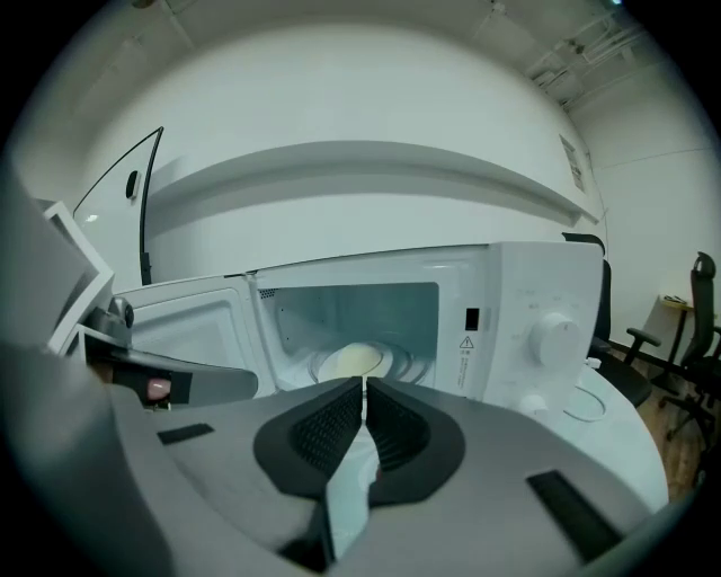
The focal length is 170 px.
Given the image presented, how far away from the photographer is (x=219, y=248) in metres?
0.651

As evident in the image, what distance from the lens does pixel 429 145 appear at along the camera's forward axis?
55.7cm

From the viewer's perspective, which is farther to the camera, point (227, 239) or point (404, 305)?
point (227, 239)

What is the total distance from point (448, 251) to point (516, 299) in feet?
0.222

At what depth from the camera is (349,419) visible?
8.2 cm

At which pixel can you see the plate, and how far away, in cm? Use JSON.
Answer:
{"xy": [356, 361], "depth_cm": 28.5}

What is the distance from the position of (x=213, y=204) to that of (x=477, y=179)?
54.95 inches

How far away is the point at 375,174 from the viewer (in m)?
0.698

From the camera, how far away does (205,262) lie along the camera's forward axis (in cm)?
64.9

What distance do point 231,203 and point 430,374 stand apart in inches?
39.06

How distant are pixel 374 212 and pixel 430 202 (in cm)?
29.2

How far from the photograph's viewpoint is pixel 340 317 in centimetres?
50.2

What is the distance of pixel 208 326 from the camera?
0.654 ft

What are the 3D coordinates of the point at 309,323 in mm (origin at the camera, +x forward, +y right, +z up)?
(412, -136, -82)

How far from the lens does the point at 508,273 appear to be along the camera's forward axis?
98 millimetres

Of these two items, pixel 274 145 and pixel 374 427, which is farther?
pixel 274 145

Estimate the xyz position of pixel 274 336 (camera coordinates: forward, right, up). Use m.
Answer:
(0.294, -0.168, -0.085)

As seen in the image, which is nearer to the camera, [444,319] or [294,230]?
[444,319]
